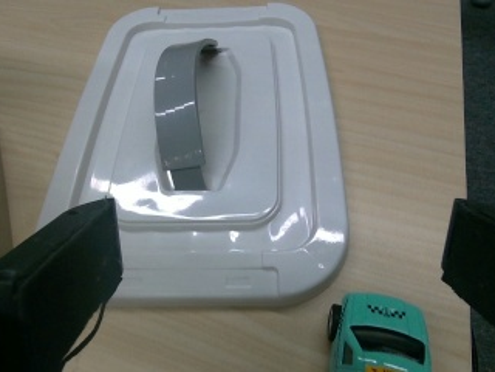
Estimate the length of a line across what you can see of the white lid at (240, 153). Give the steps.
Real span: about 16.8 cm
Edge pixels: (62, 153), (337, 153)
Span in pixels = 337 - 62 = 275 px
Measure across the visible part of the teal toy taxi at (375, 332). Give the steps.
Real span: about 3.9 cm
Edge pixels: (328, 332), (426, 332)
Span in pixels = 426 - 328 = 98 px
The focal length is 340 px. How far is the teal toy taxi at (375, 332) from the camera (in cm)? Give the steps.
Distance = focal length * real span / span in pixels = 340 * 3.9 / 98 = 13.5 cm
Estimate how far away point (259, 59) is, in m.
0.251
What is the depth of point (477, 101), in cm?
106.0
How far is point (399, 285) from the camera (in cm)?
16.8
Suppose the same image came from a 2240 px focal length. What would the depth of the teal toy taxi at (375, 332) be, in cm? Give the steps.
Distance = focal length * real span / span in pixels = 2240 * 3.9 / 98 = 89.1 cm
